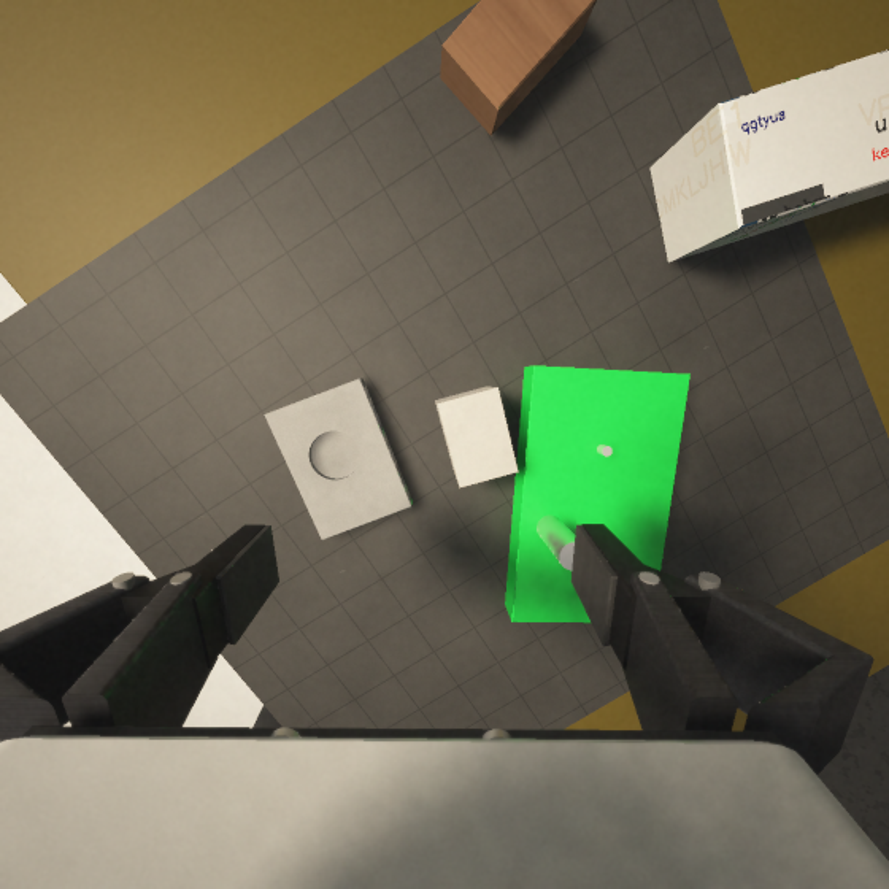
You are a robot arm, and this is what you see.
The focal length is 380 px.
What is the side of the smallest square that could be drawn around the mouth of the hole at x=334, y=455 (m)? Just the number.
0.028
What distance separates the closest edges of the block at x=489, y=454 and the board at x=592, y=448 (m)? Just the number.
0.008
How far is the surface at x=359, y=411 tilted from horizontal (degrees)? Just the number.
0
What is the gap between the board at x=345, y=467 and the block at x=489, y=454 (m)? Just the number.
0.029
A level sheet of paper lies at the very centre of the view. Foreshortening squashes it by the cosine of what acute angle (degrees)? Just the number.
10
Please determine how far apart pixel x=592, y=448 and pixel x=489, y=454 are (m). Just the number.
0.062
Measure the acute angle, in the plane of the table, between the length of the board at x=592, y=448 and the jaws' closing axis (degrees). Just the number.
87
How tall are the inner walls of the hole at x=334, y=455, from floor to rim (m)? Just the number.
0.004
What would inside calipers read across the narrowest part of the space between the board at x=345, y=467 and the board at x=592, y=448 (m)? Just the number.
0.061
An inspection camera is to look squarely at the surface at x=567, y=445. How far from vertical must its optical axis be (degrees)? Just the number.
0
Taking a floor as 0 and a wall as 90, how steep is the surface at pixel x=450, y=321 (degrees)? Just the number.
0
